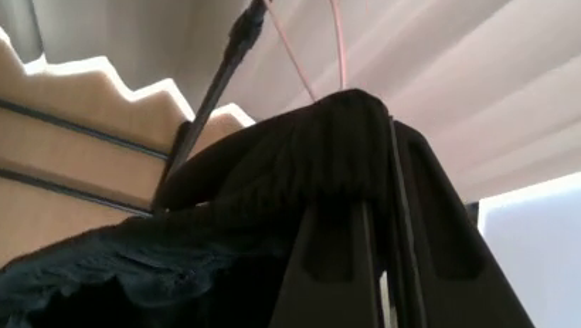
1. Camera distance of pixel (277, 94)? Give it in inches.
about 47.7 inches
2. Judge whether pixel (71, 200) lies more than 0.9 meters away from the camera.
yes
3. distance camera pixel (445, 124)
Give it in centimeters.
about 113.4 centimeters
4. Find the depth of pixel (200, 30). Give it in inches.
about 40.9 inches
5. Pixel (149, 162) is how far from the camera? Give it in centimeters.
about 132.0 centimeters
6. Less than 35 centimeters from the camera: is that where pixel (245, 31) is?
no
